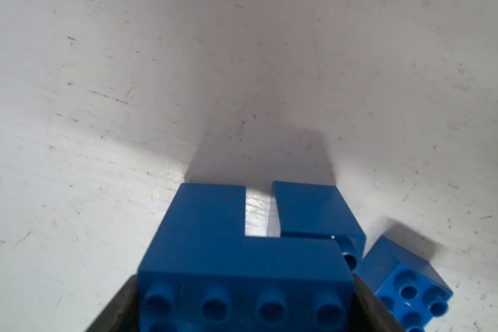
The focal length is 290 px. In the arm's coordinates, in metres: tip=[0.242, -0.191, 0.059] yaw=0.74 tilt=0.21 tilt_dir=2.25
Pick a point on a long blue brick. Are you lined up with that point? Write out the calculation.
Long blue brick: pixel (233, 255)
Going straight down, the gripper lands at: (241, 287)
Error right in the picture ≈ -0.002 m
Error up in the picture ≈ 0.015 m
Picture right, in the arm's axes = (cos(yaw), sin(yaw)) = (cos(0.74), sin(0.74)) = (0.738, 0.674)
Picture up, in the arm's axes = (-sin(yaw), cos(yaw)) = (-0.674, 0.738)
Move = error right · picture right + error up · picture up = -0.002 · (0.738, 0.674) + 0.015 · (-0.674, 0.738) = (-0.012, 0.010) m
Goal = tip + move = (0.242, -0.191) + (-0.012, 0.010) = (0.230, -0.181) m
Distance to move = √((-0.012)² + 0.010²) = 0.016 m
Lined up (within 0.02 m)? 0.016 < 0.02, so yes
